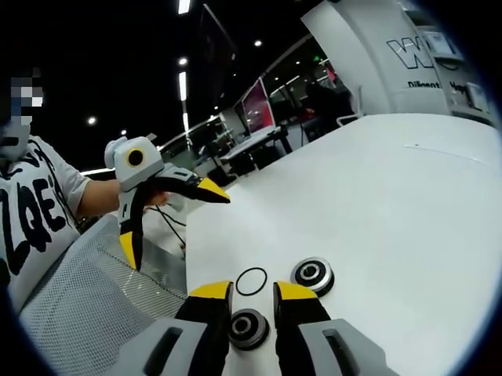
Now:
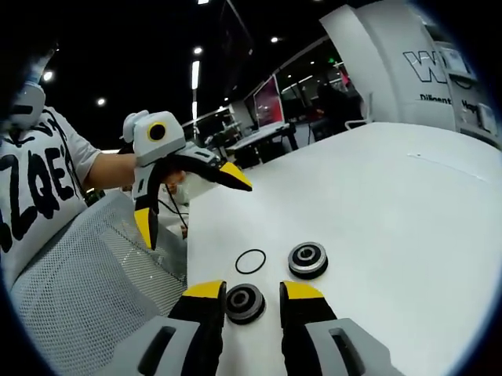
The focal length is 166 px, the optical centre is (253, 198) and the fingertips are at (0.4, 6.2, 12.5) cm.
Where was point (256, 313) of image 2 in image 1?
[259, 339]
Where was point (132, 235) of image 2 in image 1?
[125, 259]
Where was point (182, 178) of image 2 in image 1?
[165, 199]
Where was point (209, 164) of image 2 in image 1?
[188, 182]
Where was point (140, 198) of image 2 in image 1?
[124, 223]
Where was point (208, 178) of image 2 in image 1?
[189, 196]
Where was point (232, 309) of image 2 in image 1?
[235, 337]
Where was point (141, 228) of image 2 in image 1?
[127, 252]
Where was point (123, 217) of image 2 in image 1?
[116, 242]
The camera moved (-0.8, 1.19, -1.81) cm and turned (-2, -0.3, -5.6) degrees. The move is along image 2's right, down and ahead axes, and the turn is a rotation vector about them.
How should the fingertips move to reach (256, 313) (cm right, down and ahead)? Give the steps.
In image 1: (259, 339)
Lens distortion: too large to triangulate
Depth ≈ 12.6 cm
Right of the camera ≈ 0.2 cm
Down from the camera ≈ 10.5 cm
Offset = (right, down, depth) - fingertips = (0.2, 10.5, 12.6) - (0.4, 6.2, 12.5) = (-0.2, 4.3, 0.1) cm
Between the fingers? no
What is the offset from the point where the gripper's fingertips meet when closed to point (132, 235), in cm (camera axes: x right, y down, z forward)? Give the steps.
In image 1: (125, 259)
Lens distortion: too large to triangulate
Depth ≈ 21.5 cm
Right of the camera ≈ -19.8 cm
Down from the camera ≈ 6.0 cm
Offset = (right, down, depth) - fingertips = (-19.8, 6.0, 21.5) - (0.4, 6.2, 12.5) = (-20.2, -0.2, 9.0) cm
Between the fingers? no
